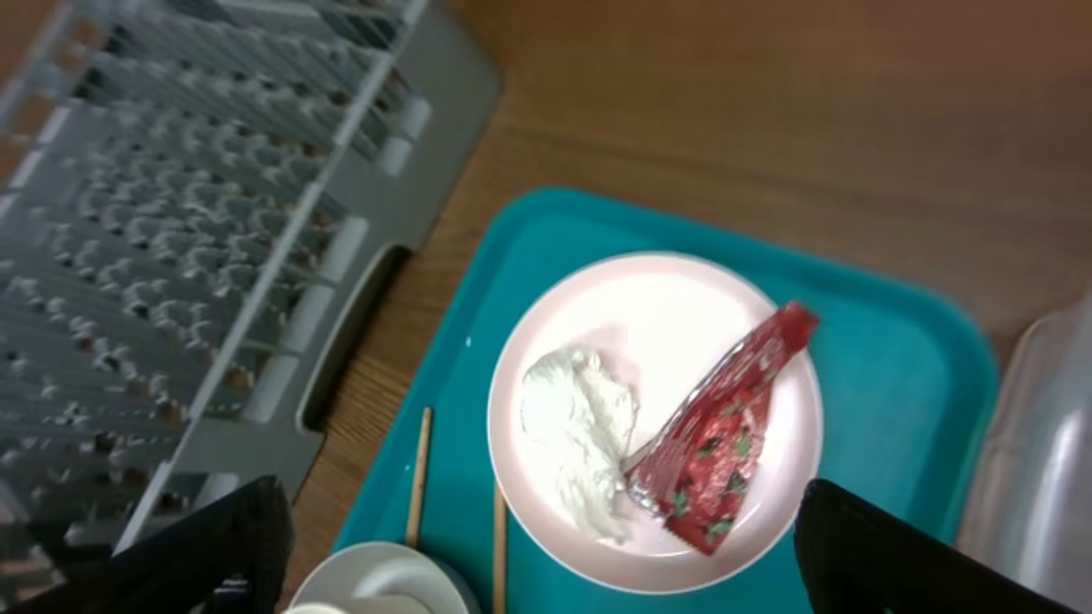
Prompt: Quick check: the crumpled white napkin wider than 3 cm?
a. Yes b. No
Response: a

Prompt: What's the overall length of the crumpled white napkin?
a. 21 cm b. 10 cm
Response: b

